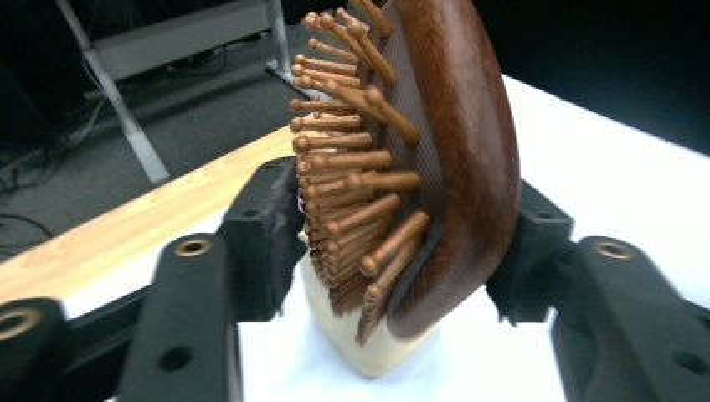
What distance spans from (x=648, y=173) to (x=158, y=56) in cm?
160.2

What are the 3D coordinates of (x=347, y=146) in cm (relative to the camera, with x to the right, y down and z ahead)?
(-0.2, -1.4, 9.5)

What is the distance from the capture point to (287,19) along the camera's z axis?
220.3 cm

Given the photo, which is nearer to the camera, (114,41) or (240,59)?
(114,41)

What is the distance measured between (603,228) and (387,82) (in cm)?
33.7

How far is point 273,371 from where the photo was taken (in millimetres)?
255

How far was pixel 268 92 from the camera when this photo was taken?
1764 millimetres

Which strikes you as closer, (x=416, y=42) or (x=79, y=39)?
(x=416, y=42)

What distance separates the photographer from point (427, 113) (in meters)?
0.077

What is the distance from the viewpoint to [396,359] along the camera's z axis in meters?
0.232

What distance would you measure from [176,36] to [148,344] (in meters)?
1.663

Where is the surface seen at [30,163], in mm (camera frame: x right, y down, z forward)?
(-1294, -152, 1440)

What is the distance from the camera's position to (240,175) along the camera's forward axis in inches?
16.42

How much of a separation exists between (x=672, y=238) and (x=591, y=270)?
1.159 feet

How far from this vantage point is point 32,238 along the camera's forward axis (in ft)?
3.924

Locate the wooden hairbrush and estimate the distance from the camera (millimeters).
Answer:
[436, 158], 79 millimeters

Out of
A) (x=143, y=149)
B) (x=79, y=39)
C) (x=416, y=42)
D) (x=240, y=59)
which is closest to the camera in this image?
(x=416, y=42)

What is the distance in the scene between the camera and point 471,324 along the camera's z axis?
276mm
